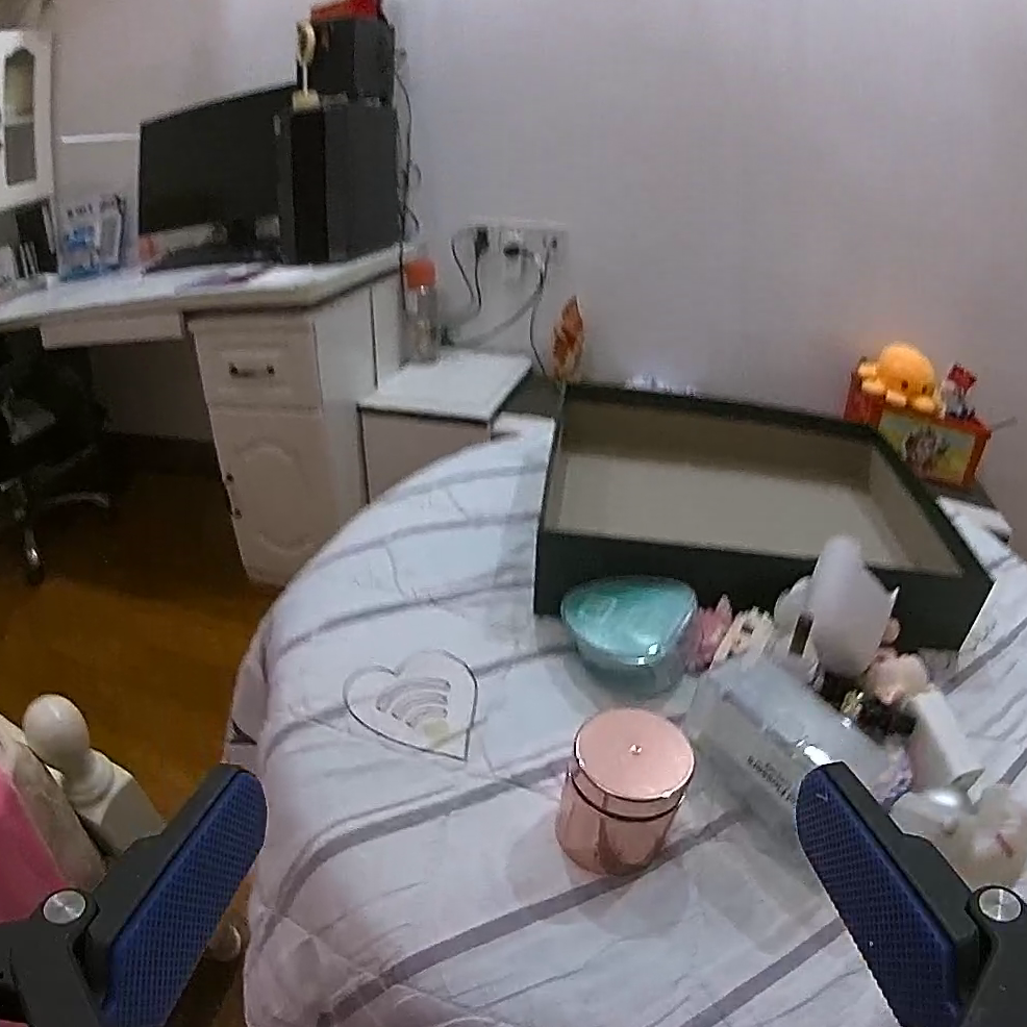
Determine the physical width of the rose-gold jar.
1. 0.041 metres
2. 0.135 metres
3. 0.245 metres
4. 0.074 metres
1
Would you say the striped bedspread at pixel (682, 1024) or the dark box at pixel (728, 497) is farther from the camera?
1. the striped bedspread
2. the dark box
2
